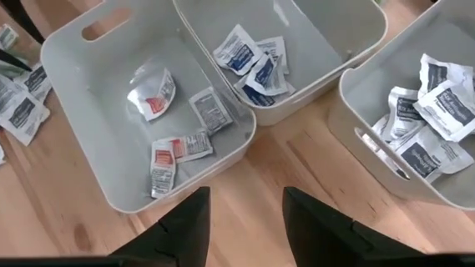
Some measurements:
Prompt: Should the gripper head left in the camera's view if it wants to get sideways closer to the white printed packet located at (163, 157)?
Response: yes

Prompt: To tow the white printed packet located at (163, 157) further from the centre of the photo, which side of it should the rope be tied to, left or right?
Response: left

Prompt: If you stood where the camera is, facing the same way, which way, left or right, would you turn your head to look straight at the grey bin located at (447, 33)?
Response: right

